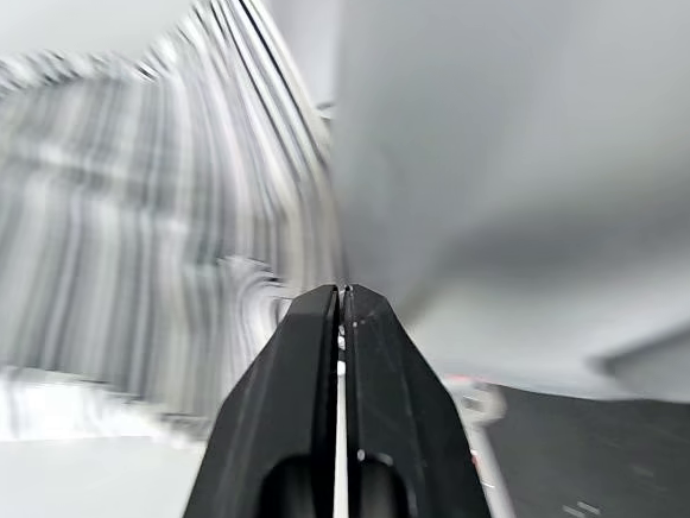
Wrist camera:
The depth of the surface at <280, 351> is 6.7 cm.
The camera depth at the surface at <373, 410> is 5.7 cm.
A straight line from the surface at <252, 389> to the surface at <463, 443> would be 3.6 cm long.
The depth of the surface at <463, 443> is 5.5 cm.
In this image, the depth of the surface at <297, 380> is roughly 6.1 cm.
From where the picture was taken, the surface at <364, 342> is about 6.9 cm away.
The surface at <252, 389> sits 6.1 cm from the camera.
